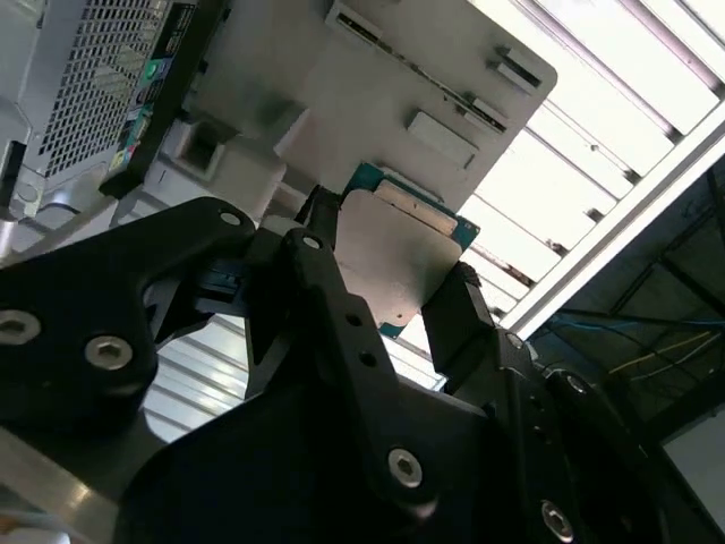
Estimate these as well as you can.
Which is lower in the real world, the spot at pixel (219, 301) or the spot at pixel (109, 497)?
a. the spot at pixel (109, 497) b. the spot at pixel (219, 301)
b. the spot at pixel (219, 301)
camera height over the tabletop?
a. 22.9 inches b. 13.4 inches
b. 13.4 inches
